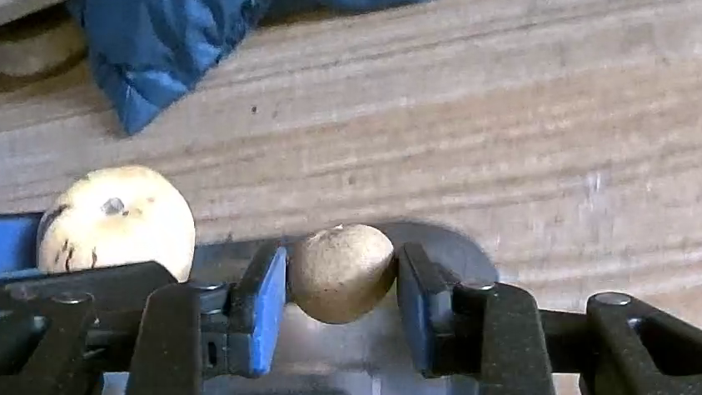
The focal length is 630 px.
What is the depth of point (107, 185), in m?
0.178
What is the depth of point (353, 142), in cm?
24.0
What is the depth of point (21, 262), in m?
0.179
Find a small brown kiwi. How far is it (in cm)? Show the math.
Location: (341, 272)
Opposite edges: (342, 225), (342, 324)
Apparent size = 324 - 225 = 99 px
True size ~ 2.4 cm
Distance from the camera = focal length * true size / apparent size = 630 * 2.4 / 99 = 15.3 cm
